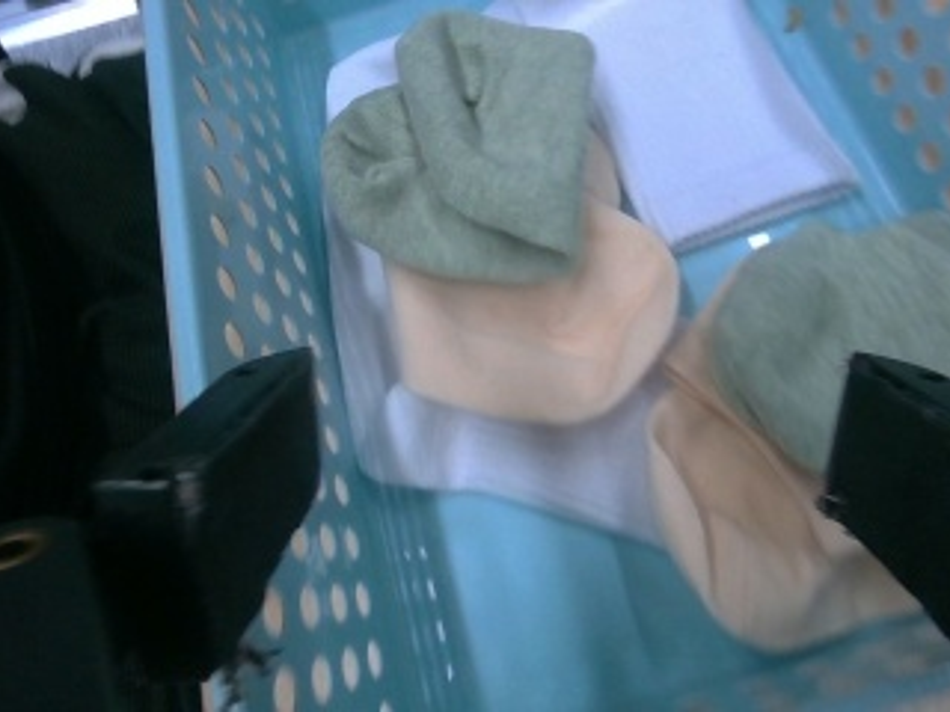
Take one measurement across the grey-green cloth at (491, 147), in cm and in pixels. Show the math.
True size: about 7.4 cm
Edge pixels: (326, 137), (584, 154)
Size in pixels = sqrt((584 - 326)^2 + (154 - 137)^2) = 259 px
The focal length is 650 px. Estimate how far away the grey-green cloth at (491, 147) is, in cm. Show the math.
Distance = focal length * true size / size in pixels = 650 * 7.4 / 259 = 18.6 cm
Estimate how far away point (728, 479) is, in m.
0.18
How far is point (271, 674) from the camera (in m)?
0.12
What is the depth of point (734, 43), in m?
0.23
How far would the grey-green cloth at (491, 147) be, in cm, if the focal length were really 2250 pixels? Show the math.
Distance = focal length * true size / size in pixels = 2250 * 7.4 / 259 = 64.3 cm
